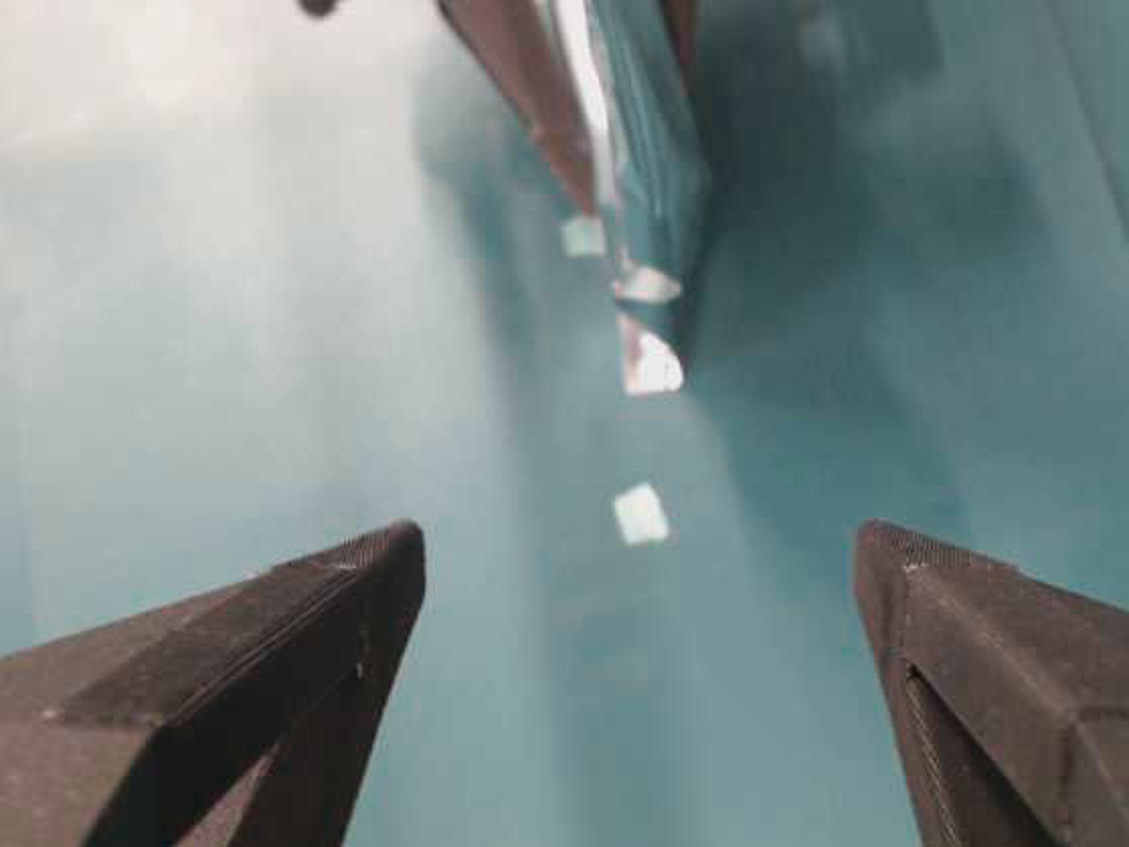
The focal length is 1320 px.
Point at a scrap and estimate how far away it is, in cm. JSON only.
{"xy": [642, 516], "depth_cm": 37.0}
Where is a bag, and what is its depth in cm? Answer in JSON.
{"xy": [644, 142], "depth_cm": 23.1}
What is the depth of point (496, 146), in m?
0.403
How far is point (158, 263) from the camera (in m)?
0.409
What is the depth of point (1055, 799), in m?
0.091
